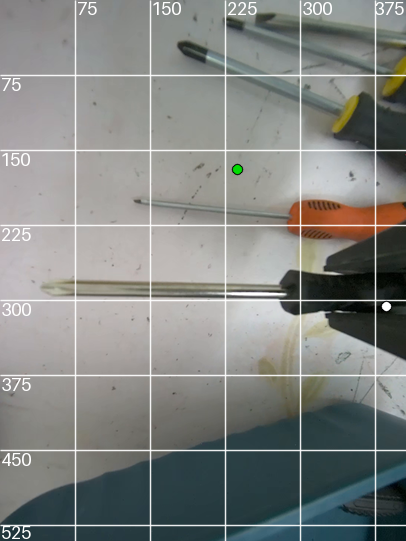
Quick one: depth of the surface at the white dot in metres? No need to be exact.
0.07 m

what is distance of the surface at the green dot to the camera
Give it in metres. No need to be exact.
0.13 m

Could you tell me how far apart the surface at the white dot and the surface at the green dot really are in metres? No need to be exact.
0.09 m

